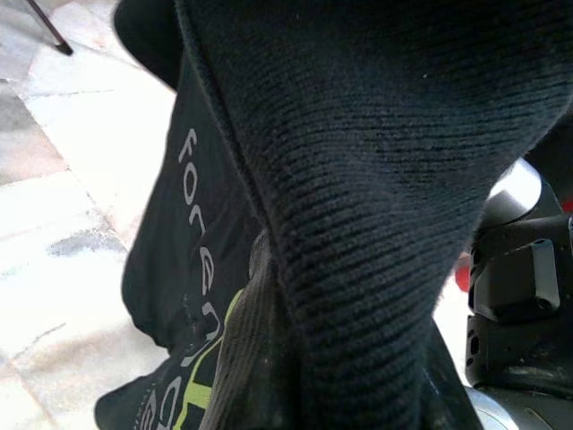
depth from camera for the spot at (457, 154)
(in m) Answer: 0.061 m
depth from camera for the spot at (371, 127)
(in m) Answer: 0.060 m
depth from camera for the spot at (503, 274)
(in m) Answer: 0.287 m
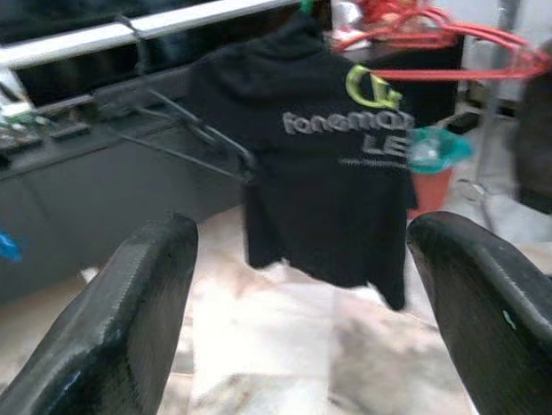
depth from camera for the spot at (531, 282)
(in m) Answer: 0.064 m
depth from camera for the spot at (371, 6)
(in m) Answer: 1.404 m
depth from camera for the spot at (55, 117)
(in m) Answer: 1.064 m
